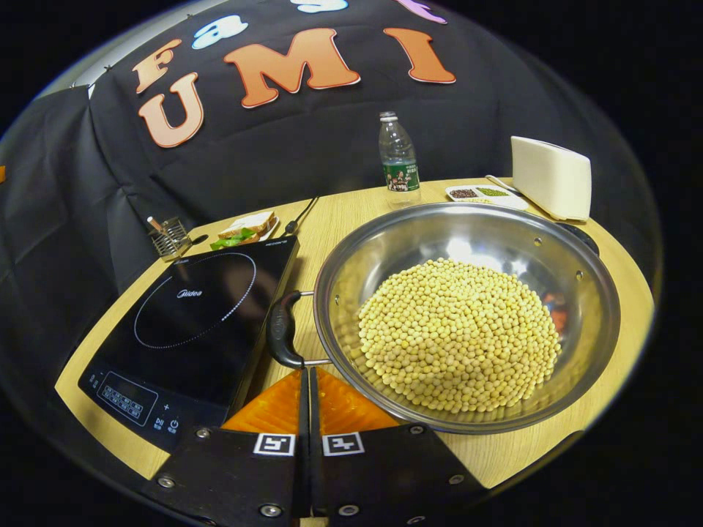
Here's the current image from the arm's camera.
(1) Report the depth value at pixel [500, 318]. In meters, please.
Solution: 0.197 m, roughly.
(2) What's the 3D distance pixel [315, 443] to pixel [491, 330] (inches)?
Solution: About 7.5 in.
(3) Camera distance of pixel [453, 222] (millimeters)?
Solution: Close to 274 mm.
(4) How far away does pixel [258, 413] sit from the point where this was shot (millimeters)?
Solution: Approximately 80 mm.
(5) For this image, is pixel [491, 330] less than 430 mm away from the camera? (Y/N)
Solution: Y
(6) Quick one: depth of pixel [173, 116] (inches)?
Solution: It's 17.4 in away.
